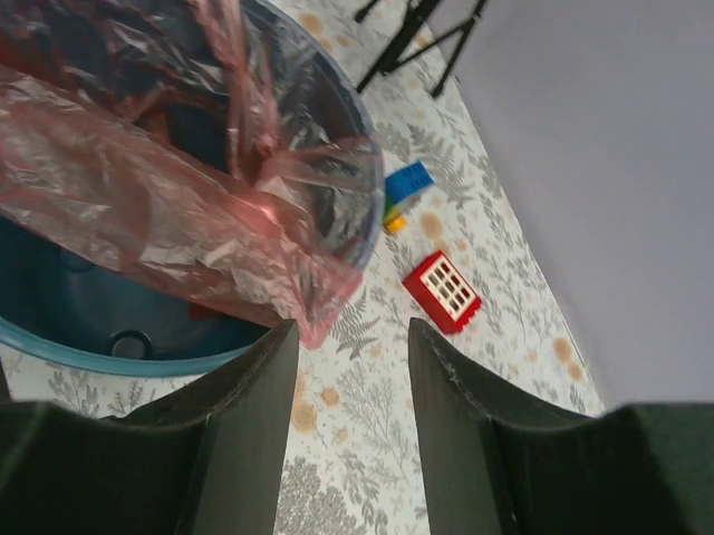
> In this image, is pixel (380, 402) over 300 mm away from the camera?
Yes
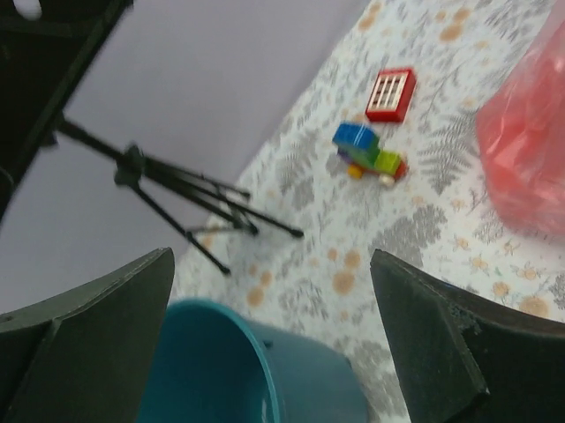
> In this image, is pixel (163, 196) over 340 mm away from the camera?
Yes
